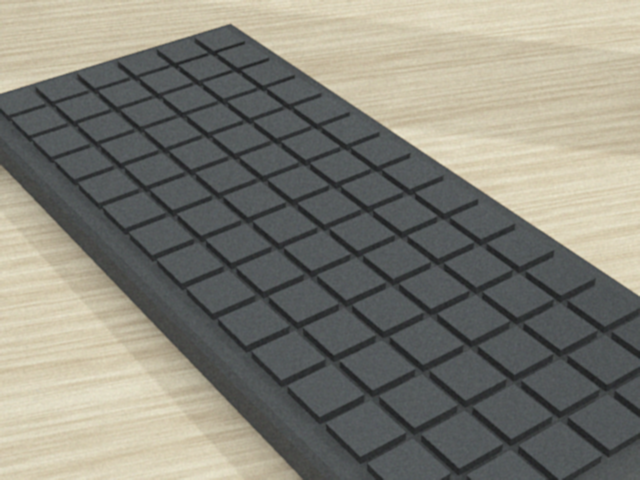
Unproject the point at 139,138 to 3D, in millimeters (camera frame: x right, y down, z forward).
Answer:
(-69, -39, 473)

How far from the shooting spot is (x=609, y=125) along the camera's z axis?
1.690 ft

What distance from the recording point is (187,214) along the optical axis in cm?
43.1

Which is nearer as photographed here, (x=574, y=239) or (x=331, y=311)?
(x=331, y=311)

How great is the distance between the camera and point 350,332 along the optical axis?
380mm

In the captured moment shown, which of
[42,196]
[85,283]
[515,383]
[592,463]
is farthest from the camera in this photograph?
[42,196]

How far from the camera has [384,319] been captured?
0.39m

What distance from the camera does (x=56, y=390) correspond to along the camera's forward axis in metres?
0.38

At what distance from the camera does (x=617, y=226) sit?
1.495 feet

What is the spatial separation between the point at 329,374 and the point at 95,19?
11.61 inches

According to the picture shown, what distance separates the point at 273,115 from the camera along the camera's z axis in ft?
1.60

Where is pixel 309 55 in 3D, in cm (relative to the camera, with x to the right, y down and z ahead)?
(-0.5, -8.4, 56.5)

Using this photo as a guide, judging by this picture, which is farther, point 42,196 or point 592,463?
point 42,196

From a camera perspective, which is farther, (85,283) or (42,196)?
(42,196)

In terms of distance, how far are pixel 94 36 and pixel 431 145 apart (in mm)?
180

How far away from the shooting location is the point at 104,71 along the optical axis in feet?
1.69

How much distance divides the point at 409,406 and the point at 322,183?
0.12 meters

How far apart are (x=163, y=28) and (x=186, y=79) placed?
0.282ft

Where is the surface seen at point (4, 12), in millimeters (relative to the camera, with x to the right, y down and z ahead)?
(-153, -110, 601)

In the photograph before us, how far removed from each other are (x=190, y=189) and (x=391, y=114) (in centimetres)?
11.5

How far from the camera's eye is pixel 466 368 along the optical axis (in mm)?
366

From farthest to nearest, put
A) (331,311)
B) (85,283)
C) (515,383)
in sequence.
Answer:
(85,283) → (331,311) → (515,383)

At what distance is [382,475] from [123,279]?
128 mm
